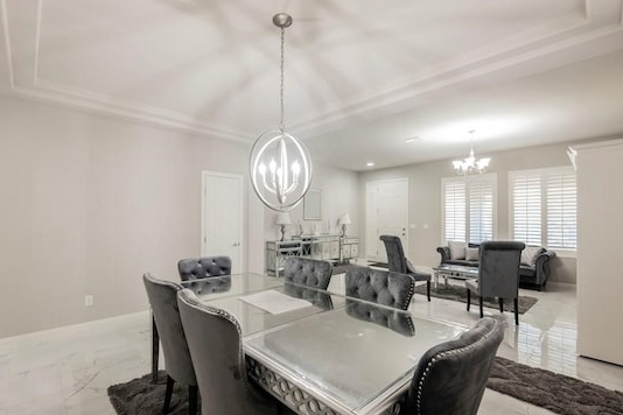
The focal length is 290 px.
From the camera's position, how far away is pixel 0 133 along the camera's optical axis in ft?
9.79

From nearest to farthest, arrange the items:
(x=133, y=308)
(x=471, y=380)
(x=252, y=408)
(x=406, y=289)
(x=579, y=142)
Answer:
(x=471, y=380)
(x=252, y=408)
(x=406, y=289)
(x=133, y=308)
(x=579, y=142)

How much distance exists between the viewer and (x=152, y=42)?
7.78 feet

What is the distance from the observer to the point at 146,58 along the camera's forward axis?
2612 mm

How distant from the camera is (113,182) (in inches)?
145

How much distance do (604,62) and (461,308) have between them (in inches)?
126

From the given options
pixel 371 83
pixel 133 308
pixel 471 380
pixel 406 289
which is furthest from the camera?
pixel 133 308

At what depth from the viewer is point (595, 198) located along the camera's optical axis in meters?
2.85

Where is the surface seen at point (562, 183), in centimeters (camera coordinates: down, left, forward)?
(-44, -471, 572)

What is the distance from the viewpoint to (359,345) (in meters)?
1.55

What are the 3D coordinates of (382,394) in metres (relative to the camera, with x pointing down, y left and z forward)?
(0.68, -0.26, 1.06)

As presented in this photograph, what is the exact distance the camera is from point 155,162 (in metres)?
4.07

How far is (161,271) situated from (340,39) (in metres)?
3.64

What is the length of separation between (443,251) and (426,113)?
3.41m

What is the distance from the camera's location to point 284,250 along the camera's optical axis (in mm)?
6030

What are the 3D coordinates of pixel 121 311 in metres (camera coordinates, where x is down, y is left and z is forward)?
(1.35, 2.46, 3.69)

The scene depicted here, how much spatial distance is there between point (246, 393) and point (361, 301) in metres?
1.25

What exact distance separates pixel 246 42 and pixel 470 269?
4505mm

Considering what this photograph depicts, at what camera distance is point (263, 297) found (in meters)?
2.35

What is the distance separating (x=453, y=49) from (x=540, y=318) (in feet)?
11.8

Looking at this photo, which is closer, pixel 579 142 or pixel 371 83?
pixel 371 83

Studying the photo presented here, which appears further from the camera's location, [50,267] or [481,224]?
[481,224]

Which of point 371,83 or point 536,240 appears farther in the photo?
point 536,240
